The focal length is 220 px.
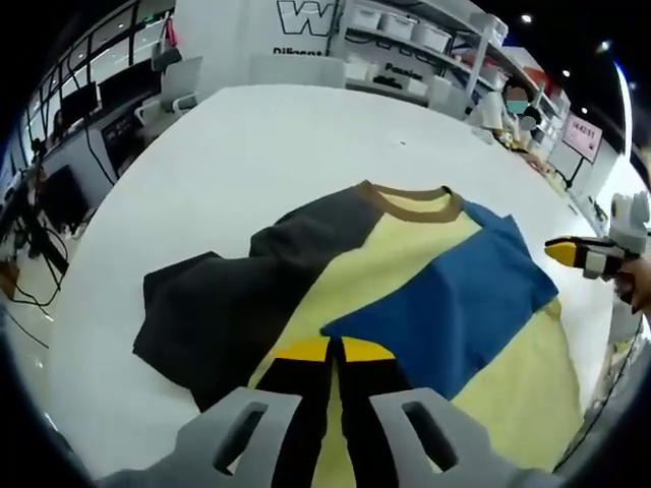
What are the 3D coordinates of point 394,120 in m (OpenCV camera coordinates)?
(0.165, -0.323, 0.482)

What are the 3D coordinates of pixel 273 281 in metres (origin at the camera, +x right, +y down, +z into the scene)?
(-0.035, 0.022, 0.127)

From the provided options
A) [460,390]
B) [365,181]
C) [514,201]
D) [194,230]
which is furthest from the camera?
[514,201]

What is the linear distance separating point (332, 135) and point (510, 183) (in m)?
0.468

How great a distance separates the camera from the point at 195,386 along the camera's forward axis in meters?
0.085

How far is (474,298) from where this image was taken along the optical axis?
0.154 m

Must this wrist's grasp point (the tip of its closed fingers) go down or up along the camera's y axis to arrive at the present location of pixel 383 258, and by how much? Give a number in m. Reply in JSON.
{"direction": "up", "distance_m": 0.039}

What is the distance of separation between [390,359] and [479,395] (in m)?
0.101

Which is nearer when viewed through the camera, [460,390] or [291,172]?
[460,390]

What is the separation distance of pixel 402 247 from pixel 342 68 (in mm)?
975

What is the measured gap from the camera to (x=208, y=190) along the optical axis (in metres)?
0.200

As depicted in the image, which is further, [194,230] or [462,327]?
[194,230]

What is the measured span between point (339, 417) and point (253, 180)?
22.8cm

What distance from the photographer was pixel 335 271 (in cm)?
14.0

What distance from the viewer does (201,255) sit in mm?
146

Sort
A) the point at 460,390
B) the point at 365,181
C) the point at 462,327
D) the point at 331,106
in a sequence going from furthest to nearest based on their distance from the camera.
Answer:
the point at 331,106
the point at 365,181
the point at 462,327
the point at 460,390

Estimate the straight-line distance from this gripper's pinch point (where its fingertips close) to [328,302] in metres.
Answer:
0.017

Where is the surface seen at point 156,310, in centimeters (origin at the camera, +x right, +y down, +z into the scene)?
(-11.2, 4.3, 10.0)

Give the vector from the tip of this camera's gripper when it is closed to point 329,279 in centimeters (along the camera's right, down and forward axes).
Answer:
(0.1, -2.8, 1.3)

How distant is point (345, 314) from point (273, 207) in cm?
11.8

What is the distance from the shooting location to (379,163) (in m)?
0.288

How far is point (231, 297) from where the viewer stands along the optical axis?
0.114 meters

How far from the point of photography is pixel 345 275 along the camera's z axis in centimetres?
14.3

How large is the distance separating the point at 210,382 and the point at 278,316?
0.060 m

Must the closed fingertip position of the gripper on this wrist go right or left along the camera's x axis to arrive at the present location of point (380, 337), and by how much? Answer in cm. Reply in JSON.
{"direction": "right", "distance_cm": 3.4}

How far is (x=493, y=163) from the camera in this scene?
0.477 m

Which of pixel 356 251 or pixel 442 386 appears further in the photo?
pixel 356 251
